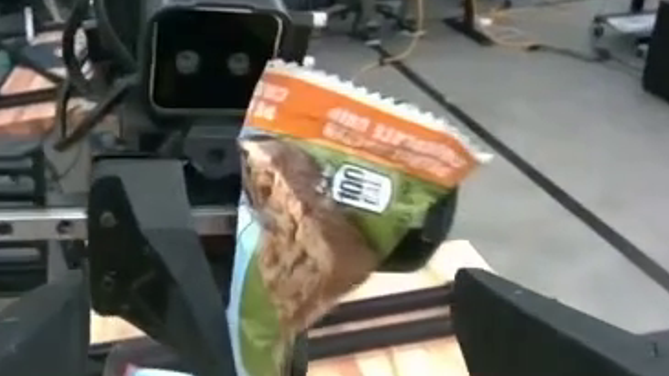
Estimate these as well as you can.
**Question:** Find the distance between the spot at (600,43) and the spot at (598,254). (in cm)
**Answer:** 237.2

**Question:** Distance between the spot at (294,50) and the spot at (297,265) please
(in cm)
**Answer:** 11.1

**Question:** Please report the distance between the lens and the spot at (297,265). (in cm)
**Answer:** 11.6

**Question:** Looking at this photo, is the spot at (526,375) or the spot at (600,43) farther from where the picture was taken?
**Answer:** spot at (600,43)

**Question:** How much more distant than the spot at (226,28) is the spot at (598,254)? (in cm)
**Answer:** 213.9

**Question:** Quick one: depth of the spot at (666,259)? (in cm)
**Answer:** 229.3

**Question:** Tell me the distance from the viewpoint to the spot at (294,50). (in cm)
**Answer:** 20.8

